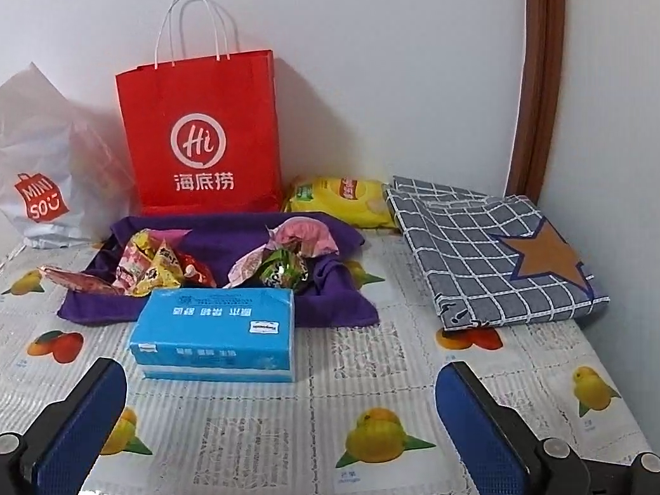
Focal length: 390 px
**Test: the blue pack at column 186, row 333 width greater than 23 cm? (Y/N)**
N.

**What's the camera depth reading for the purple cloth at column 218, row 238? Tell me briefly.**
60 cm from the camera.

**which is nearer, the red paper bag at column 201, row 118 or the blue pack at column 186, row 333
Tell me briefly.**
Closer: the blue pack

